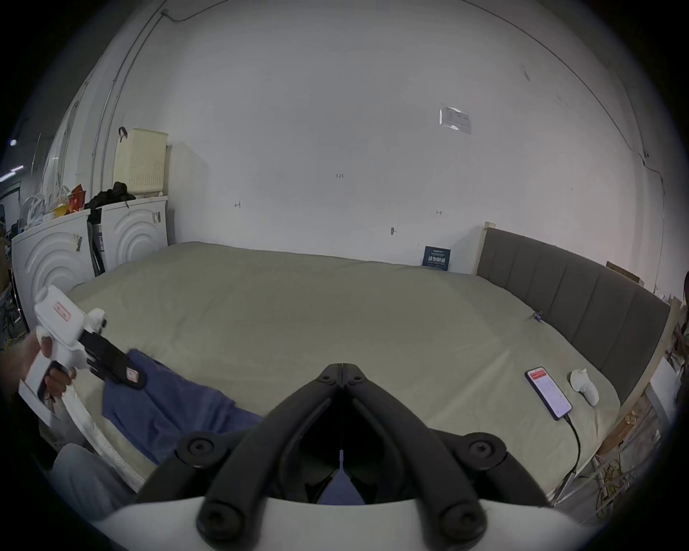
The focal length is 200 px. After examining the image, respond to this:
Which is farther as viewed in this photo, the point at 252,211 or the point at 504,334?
the point at 252,211

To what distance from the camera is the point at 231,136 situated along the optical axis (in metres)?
0.977

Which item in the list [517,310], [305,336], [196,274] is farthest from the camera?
[196,274]

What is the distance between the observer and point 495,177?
38.47 inches

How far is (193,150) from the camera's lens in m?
0.998

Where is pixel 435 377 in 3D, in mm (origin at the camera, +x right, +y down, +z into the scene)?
(181, 203, 348)

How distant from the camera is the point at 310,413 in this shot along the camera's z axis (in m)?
0.064

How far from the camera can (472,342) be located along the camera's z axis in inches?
17.77

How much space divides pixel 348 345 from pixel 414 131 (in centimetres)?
117.9

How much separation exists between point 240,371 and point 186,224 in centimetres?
141.7

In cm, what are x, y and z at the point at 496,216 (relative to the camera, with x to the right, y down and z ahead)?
(100.0, -39.3, 105.8)

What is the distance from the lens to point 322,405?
0.231ft

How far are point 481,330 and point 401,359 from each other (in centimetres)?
30.1

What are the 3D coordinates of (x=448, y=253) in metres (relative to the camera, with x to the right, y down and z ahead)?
(0.646, -0.138, 1.164)

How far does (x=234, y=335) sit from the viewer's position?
0.398 m

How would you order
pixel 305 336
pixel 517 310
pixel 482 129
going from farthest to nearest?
pixel 482 129 > pixel 517 310 > pixel 305 336

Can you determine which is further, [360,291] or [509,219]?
[509,219]

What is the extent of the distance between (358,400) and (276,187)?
4.050 feet

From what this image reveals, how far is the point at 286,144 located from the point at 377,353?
1.180 meters

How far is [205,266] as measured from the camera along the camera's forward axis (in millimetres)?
767

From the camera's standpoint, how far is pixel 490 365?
0.366m

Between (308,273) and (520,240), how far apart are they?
1000 mm

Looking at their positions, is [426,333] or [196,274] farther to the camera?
[196,274]
